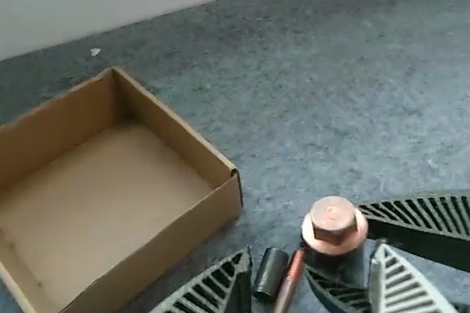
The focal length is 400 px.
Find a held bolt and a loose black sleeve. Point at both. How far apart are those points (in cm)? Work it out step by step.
Held bolt: at (333, 225), depth ≈ 12.3 cm
Loose black sleeve: at (274, 271), depth ≈ 27.4 cm
Offset across the image ≈ 4.6 cm
Depth offset = 27.4 - 12.3 = 15.1 cm
Distance = sqrt(offset across the image^2 + depth offset^2) = sqrt(4.6^2 + 15.1^2) = 15.8 cm
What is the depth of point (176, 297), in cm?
10.4
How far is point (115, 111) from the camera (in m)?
0.356
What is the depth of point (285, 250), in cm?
29.9
